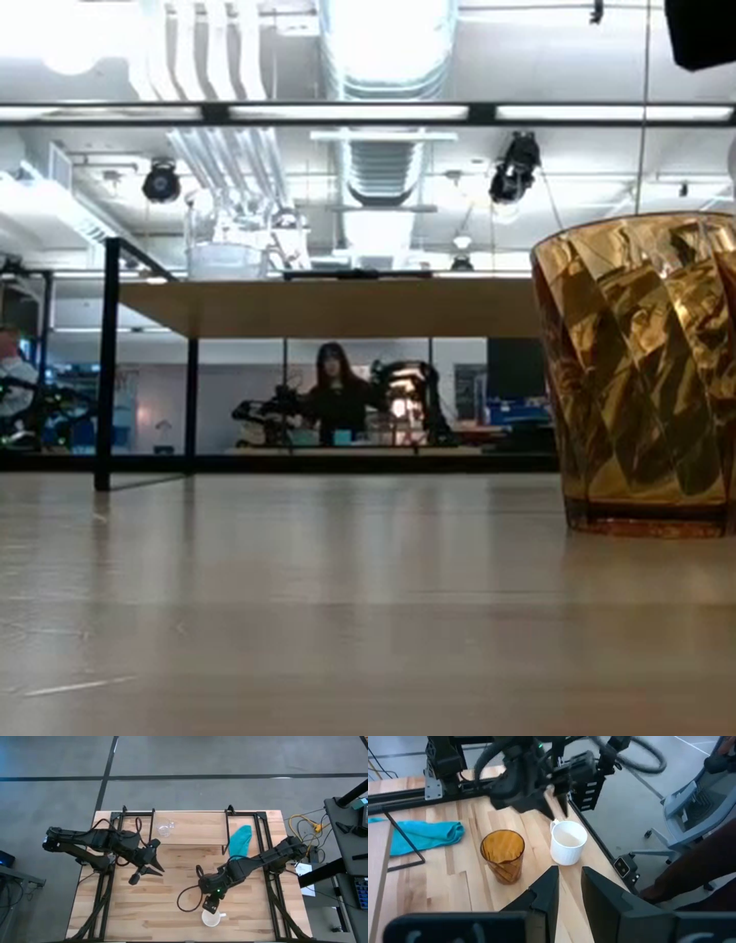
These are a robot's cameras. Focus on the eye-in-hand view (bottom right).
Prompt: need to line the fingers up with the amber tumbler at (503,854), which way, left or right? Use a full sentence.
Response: To grasp the amber tumbler at (503,854), the jaws have to slide left.

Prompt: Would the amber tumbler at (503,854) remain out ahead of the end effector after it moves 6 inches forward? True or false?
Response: true

